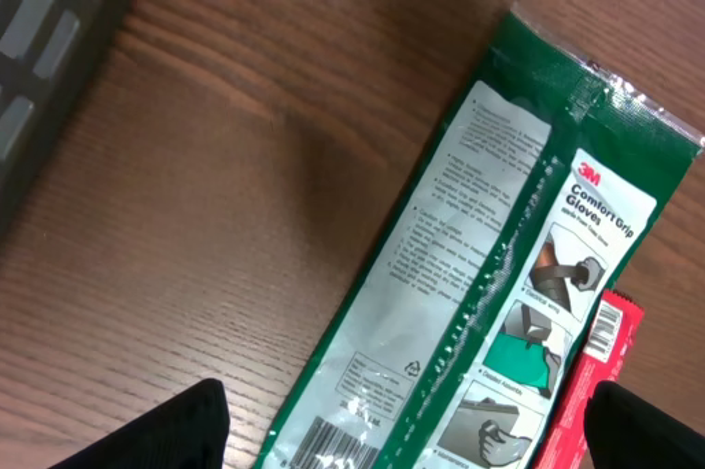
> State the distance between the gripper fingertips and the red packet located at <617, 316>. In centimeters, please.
20.7
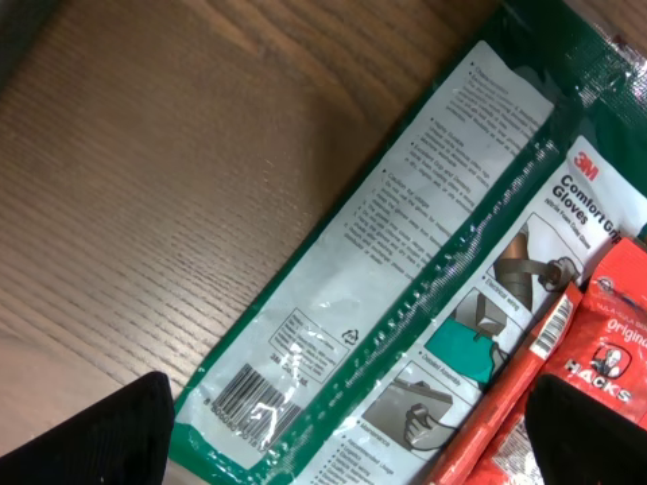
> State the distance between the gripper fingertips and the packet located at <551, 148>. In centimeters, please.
17.7
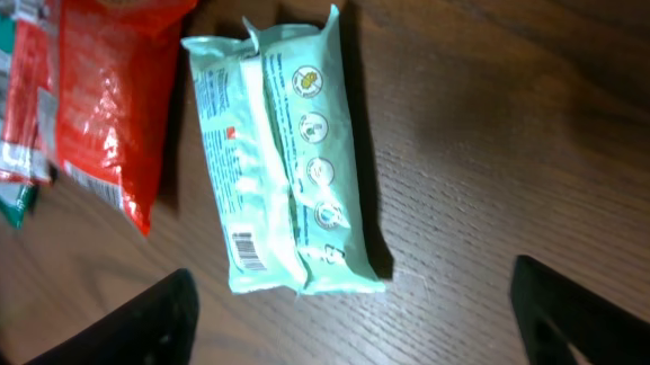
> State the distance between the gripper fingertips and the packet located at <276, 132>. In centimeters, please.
8.4
